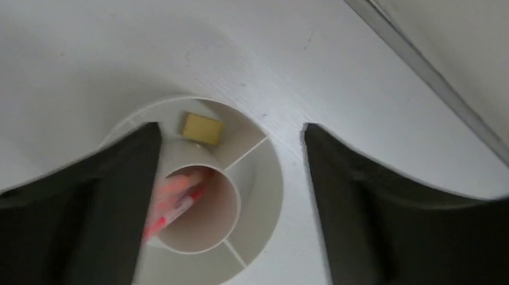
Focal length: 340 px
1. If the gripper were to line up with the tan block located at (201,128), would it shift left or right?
left
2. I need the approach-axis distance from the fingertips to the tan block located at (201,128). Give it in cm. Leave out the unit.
8.6
